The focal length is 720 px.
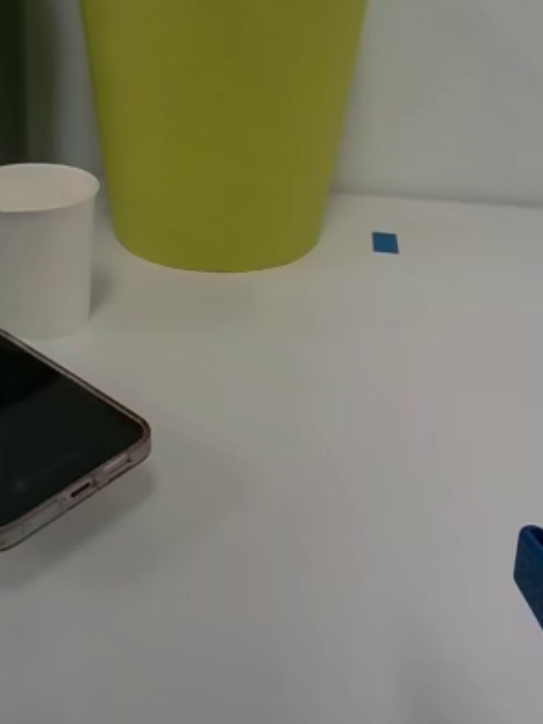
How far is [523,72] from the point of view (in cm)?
57.8

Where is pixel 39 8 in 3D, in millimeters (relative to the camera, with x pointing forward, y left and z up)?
(550, 182, 277)

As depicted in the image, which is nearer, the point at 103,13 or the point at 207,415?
the point at 207,415

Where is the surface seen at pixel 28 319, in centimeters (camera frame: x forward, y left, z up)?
(39.8, 13.6, 2.4)

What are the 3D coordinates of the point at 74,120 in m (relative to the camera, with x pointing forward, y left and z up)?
(0.600, 0.167, 0.204)

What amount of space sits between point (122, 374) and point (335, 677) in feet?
0.651

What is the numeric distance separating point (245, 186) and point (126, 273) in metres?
0.099

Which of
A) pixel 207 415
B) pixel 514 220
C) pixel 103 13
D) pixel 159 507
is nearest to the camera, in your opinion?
pixel 159 507

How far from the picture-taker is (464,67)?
577 millimetres

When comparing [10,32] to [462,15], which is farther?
[462,15]

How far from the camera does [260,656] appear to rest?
248 millimetres

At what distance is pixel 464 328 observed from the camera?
450 millimetres

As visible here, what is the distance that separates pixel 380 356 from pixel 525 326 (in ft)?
0.347

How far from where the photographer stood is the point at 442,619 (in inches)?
10.50

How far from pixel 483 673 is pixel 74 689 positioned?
0.137 meters

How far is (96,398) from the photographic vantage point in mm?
300

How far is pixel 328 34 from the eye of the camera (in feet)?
1.375

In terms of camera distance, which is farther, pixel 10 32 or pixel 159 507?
pixel 10 32

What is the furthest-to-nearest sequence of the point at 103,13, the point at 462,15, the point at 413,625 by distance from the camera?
the point at 462,15
the point at 103,13
the point at 413,625

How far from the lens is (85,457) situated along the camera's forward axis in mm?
271

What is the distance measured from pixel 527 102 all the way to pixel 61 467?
50.2 cm

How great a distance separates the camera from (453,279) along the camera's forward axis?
0.508 m

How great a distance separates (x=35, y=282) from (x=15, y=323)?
0.033 m
